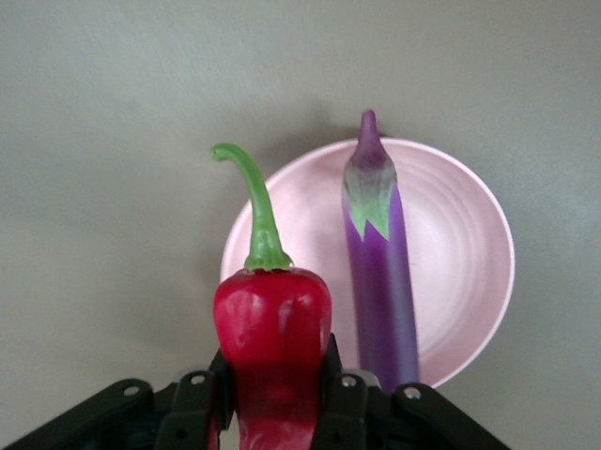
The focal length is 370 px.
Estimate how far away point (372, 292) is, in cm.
22.0
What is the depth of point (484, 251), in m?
0.255
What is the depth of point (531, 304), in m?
0.288
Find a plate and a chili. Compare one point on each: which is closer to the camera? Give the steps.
Plate: pixel (459, 273), depth ≈ 26.7 cm
Chili: pixel (271, 327), depth ≈ 11.8 cm
Comparison: 11.8 < 26.7
Answer: chili
